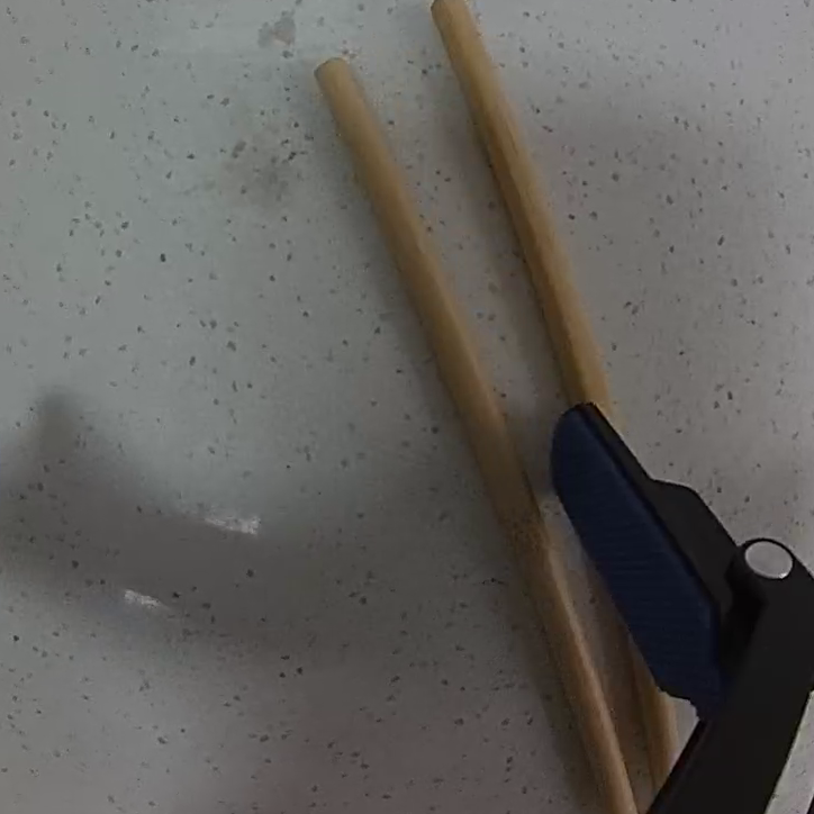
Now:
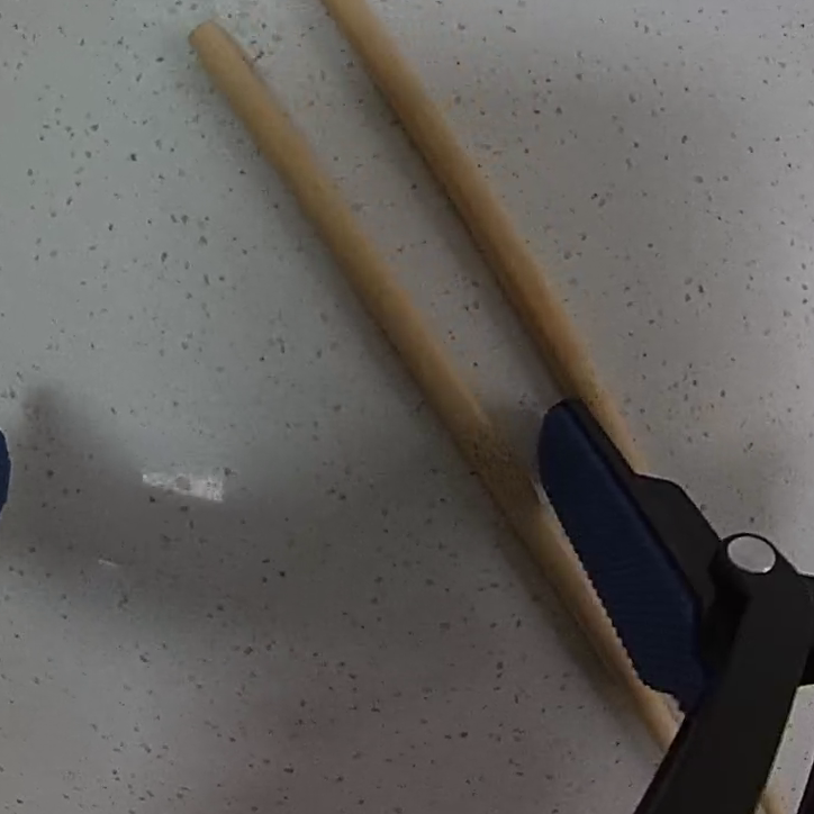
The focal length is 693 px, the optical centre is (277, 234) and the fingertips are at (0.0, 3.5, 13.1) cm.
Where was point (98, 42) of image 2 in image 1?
[128, 135]
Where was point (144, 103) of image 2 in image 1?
[173, 200]
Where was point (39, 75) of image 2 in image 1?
[69, 165]
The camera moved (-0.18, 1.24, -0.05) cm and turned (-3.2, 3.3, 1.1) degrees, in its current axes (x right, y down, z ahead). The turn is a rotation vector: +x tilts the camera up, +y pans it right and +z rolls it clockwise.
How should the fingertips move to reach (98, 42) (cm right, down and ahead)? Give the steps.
In image 1: (128, 135)
Lens distortion: too large to triangulate
Depth ≈ 14.0 cm
Right of the camera ≈ -3.8 cm
Down from the camera ≈ -4.1 cm
From the fingertips = (right, down, depth) - fingertips = (-3.8, -4.1, 14.0) - (0.0, 3.5, 13.1) = (-3.8, -7.6, 0.9) cm
Between the fingers? no
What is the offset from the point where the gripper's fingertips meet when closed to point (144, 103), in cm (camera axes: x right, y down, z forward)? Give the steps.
In image 1: (173, 200)
Lens distortion: small
Corrected for the turn = (173, 200) rotated by (3.2, -3.3, -1.1) degrees = (130, 163)
Disparity in y = 163 - 103 = 60 px
Pixels from centre = 163 - 234 = -71 px
Depth = (focal length · move down - pixels from centre · move ahead) / disparity = (693 · 1.24 - (-71) · (-0.05)) / 60 = (859.32 - 3.55) / 60 = 855.77 / 60 = 14.3 cm
Right of the camera = (x - centre x) · depth / focal length = (144 - 277) · 14.3 / 693 = -2.7 cm
Down from the camera = (y - centre y) · depth / focal length = (103 - 234) · 14.3 / 693 = -2.7 cm
From the fingertips = (right, down, depth) - fingertips = (-2.7, -2.7, 14.3) - (0.0, 3.5, 13.1) = (-2.7, -6.2, 1.2) cm
Between the fingers? no
